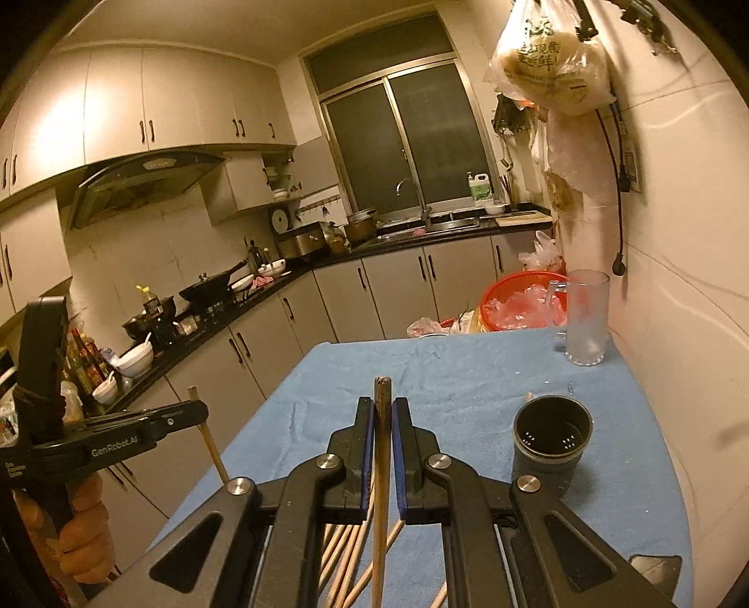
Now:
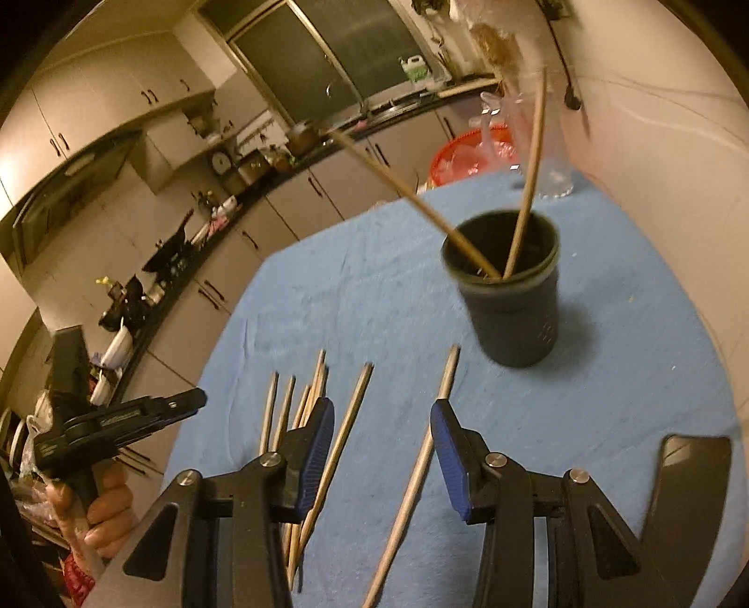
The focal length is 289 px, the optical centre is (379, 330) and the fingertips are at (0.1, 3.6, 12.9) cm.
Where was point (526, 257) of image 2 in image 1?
[567, 441]
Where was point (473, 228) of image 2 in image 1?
[534, 405]
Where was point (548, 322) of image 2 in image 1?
[569, 478]
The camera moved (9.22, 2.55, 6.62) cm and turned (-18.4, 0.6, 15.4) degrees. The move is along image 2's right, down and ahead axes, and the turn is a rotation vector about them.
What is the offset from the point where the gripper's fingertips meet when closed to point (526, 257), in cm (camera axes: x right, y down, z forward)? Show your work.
Match in image 1: (567, 441)
Lens distortion: too large to triangulate
Depth ≈ 19.2 cm
Right of the camera ≈ 11.1 cm
Down from the camera ≈ -5.5 cm
Offset = (right, down, depth) - fingertips = (11.1, -5.5, 19.2) - (0.1, 3.6, 12.9) = (11.0, -9.1, 6.3) cm
If I closed now, would that point be between the fingertips? no
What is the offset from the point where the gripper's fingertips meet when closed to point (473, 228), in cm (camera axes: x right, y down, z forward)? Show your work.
Match in image 1: (534, 405)
Lens distortion: too large to triangulate
Depth ≈ 19.7 cm
Right of the camera ≈ 7.0 cm
Down from the camera ≈ -7.6 cm
Offset = (right, down, depth) - fingertips = (7.0, -7.6, 19.7) - (0.1, 3.6, 12.9) = (6.9, -11.2, 6.8) cm
If I closed now, would that point be between the fingertips? no
